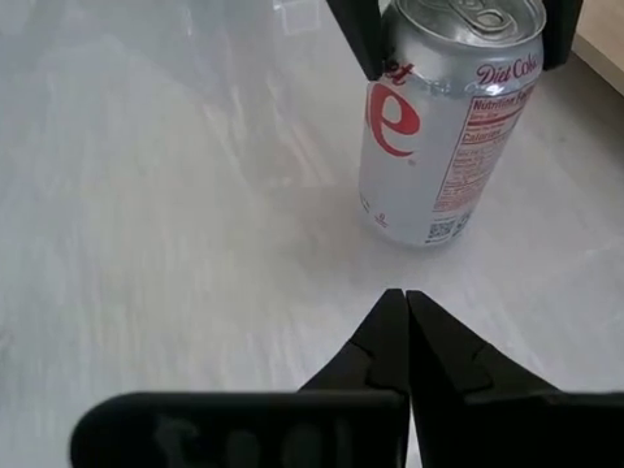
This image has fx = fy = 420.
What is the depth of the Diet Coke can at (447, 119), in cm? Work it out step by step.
True size ≈ 5.7 cm
Opposite edges: (366, 112), (513, 126)
Apparent size = √((513 − 366)² + (126 − 112)²) = 148 px
Distance = focal length × true size / apparent size = 420 × 5.7 / 148 = 16.2 cm
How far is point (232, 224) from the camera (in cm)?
24.2
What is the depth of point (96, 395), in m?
0.188
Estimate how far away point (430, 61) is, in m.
0.136
